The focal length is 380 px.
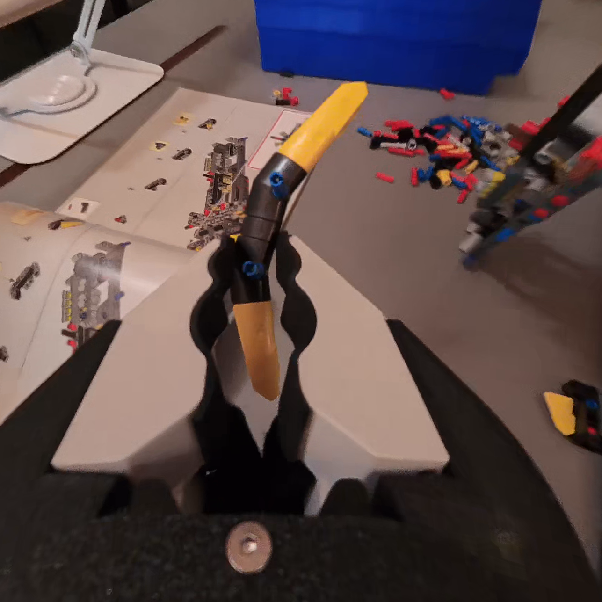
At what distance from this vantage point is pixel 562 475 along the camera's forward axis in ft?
0.754

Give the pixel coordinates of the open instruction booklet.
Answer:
(117, 224)

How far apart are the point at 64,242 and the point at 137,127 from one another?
21.7 centimetres

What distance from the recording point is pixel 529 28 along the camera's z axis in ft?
1.241

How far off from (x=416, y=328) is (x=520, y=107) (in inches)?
12.75

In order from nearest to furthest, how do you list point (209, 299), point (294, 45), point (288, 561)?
point (288, 561) < point (209, 299) < point (294, 45)

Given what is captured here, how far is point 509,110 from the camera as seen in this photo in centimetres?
43.2

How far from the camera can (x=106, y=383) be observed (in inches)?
2.92

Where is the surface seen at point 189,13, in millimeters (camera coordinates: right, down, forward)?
(-180, -456, 556)

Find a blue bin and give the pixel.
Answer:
(389,30)

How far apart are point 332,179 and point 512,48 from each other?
23.2cm

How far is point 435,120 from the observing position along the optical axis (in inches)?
15.93

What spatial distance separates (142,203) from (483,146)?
0.333 meters

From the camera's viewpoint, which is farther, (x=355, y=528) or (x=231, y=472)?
(x=231, y=472)

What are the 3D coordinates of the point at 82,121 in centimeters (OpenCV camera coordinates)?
(-24.4, -19.9, 38.0)

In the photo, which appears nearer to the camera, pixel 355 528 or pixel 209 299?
pixel 355 528

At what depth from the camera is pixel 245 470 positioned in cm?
21.3

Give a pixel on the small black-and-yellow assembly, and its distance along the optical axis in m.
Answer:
[576, 413], 0.241 m

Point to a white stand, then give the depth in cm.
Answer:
(49,107), 38.3 cm

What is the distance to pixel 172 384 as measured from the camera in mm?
76

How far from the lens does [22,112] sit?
38.4 centimetres
